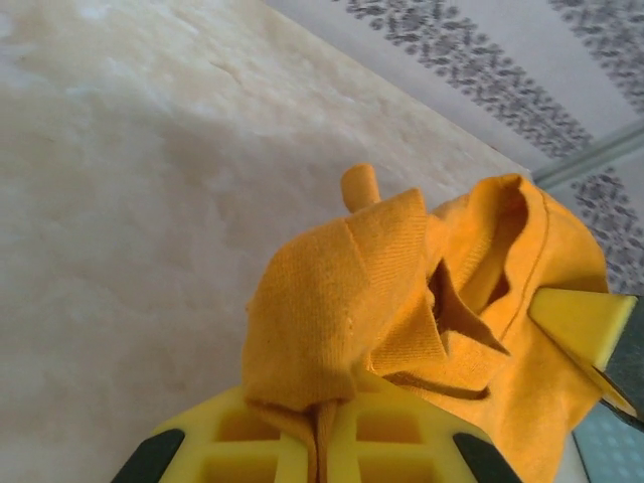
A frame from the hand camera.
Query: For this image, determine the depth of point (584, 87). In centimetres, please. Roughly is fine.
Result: It's 55 centimetres away.
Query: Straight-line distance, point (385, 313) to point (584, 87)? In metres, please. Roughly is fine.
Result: About 0.64 metres, straight-line.
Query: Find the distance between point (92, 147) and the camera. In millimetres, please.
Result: It's 225 millimetres away.
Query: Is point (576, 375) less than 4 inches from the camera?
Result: No.
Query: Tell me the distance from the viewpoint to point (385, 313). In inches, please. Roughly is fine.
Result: About 3 inches from the camera.
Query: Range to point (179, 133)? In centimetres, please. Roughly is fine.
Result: Roughly 27 centimetres.
